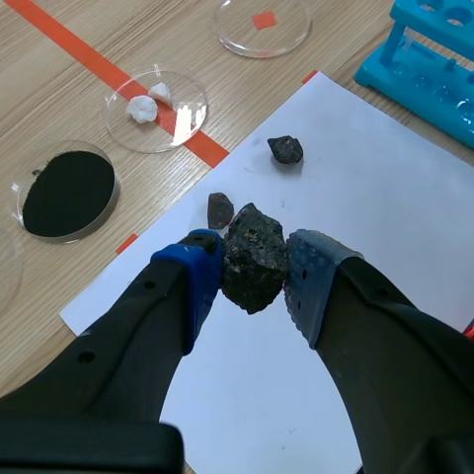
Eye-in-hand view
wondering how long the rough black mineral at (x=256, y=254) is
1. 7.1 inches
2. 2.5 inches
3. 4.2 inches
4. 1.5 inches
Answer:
4
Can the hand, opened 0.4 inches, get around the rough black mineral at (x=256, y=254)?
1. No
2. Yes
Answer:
1
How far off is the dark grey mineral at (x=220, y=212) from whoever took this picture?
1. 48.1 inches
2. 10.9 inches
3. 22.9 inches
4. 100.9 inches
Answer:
2
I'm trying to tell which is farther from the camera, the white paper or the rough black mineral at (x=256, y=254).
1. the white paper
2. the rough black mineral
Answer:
1
